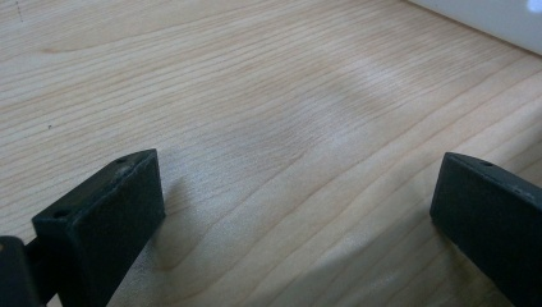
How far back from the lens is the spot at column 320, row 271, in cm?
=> Roughly 8.7 cm from the viewpoint.
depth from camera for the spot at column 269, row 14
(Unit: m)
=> It's 0.130 m away.
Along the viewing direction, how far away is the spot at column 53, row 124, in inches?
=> The spot at column 53, row 124 sits about 4.2 in away.
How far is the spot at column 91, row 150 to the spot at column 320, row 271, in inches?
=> About 3.7 in.
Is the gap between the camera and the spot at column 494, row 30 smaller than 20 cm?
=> Yes
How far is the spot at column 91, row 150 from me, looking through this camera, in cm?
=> That's 10.3 cm.
